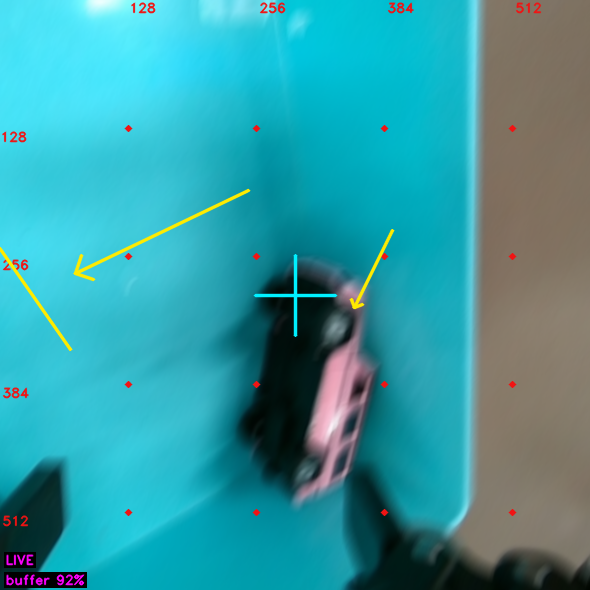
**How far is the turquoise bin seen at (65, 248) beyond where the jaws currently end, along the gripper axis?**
That'd be 2.2 inches.

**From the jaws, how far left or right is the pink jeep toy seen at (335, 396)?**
Probably 2.4 inches right.

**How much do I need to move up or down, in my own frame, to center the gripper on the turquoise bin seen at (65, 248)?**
3.0 inches up.

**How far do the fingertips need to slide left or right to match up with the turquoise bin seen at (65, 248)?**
2.6 inches left to line up with the turquoise bin seen at (65, 248).

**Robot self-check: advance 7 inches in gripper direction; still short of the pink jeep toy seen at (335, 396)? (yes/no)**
No.

